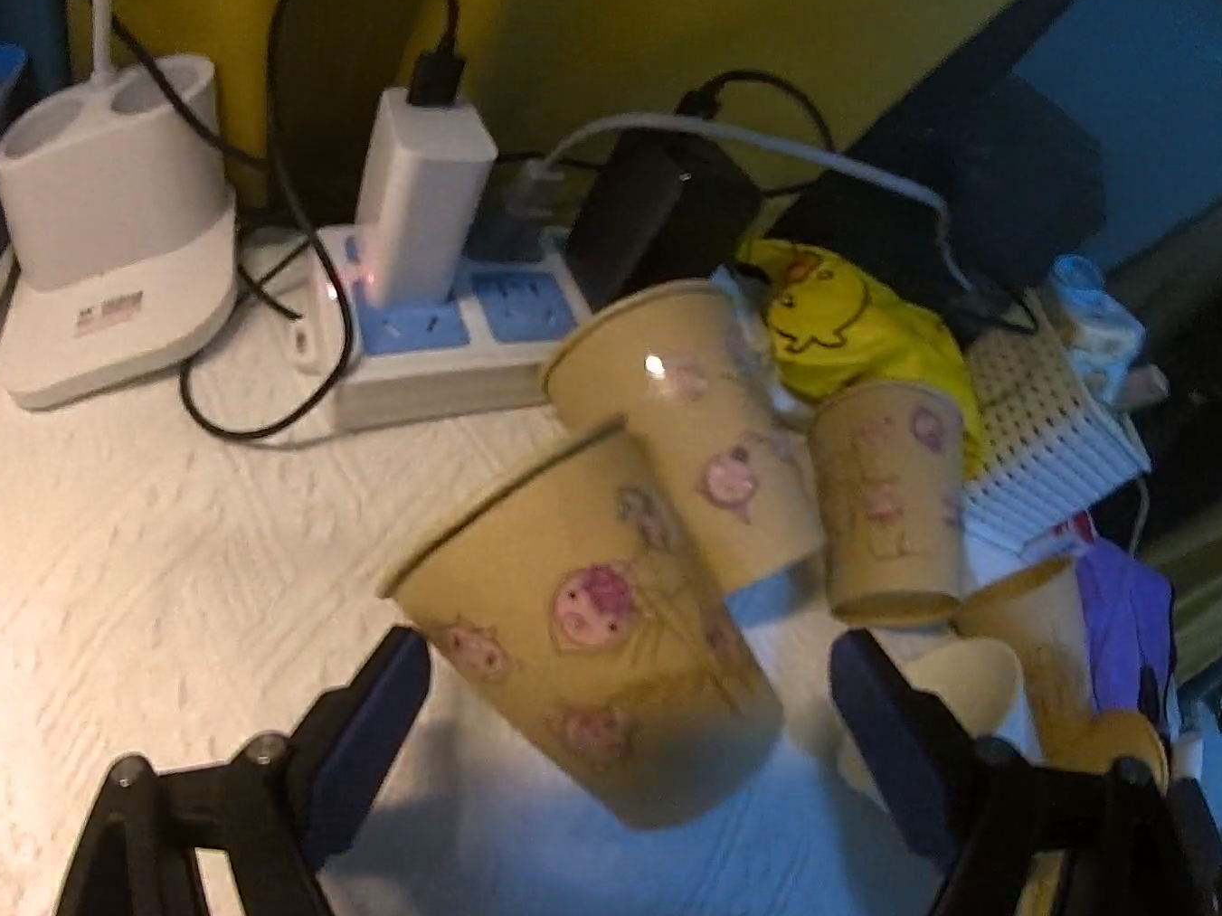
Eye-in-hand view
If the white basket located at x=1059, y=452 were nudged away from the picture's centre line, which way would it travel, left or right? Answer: Right.
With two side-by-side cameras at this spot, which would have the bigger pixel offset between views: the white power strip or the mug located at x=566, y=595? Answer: The mug.
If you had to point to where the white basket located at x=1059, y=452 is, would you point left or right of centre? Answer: Right.
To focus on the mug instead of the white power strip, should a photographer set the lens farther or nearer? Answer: Nearer.
